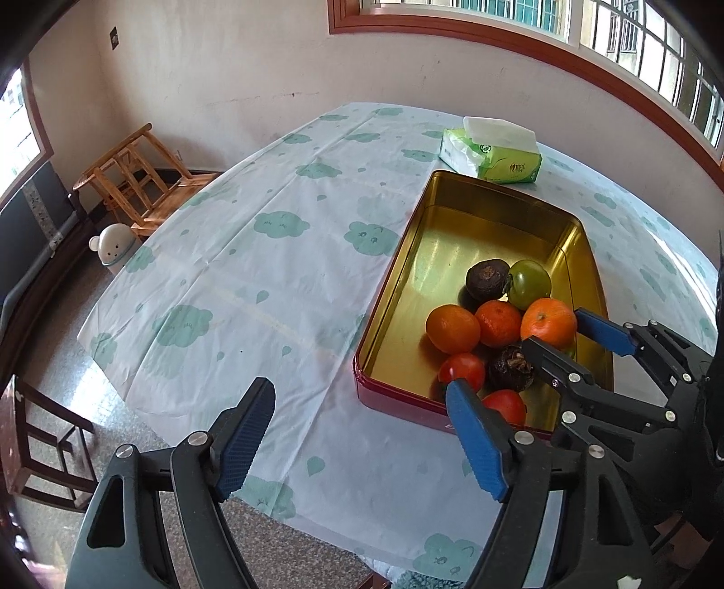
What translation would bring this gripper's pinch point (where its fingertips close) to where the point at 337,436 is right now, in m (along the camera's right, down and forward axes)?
(-0.014, 0.049, 0.037)

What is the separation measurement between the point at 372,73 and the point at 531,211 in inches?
31.48

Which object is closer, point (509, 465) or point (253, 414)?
point (509, 465)

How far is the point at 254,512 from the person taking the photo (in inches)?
5.51

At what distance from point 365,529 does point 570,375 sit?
0.484 feet

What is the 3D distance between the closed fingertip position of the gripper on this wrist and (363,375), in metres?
0.01

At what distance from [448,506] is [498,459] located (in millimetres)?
111

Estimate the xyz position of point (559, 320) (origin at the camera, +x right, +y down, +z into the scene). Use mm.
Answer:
(124, 8, 142)

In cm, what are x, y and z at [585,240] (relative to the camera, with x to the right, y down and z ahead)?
(22.4, -6.8, 20.5)

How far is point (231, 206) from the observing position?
31.7cm

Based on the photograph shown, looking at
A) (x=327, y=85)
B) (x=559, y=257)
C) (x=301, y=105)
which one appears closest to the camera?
(x=559, y=257)

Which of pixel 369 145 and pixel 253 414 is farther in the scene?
pixel 369 145

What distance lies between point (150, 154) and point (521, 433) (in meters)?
2.56

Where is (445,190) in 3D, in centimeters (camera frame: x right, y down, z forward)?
(9.2, -12.8, 27.3)

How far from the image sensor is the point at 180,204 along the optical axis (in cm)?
92.8

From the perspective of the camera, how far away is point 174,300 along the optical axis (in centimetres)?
23.4

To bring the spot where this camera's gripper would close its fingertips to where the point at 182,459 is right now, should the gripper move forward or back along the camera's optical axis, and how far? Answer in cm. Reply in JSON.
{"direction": "back", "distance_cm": 7.2}

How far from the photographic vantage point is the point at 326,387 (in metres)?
0.19

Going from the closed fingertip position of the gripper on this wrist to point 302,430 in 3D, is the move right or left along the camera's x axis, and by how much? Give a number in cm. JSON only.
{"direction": "left", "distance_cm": 3.8}

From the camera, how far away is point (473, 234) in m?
0.27

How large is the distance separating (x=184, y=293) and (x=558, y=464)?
302 mm

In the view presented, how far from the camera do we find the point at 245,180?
355 millimetres

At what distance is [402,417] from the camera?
0.17 metres

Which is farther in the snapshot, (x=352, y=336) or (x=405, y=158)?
(x=405, y=158)

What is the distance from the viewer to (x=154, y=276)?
0.833 feet

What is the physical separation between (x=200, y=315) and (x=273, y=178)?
0.23 m

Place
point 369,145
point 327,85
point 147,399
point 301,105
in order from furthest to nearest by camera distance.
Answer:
point 301,105 > point 327,85 > point 369,145 > point 147,399
